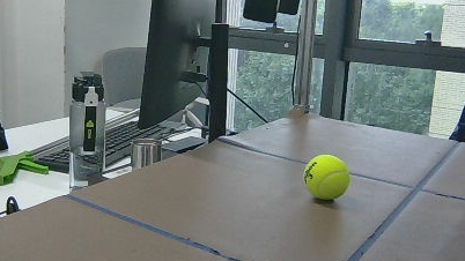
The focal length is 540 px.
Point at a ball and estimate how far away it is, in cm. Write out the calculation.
Position in the image: (325, 173)
Endpoints: (303, 177), (348, 177)
Size in the image = 348 − 303 = 45 px
Real size ≈ 6.5 cm
Depth = focal length × real size ÷ size in the image = 540 × 6.5 ÷ 45 = 78.0 cm
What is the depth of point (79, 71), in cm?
247.0
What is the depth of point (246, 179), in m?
0.884
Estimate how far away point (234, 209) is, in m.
0.755
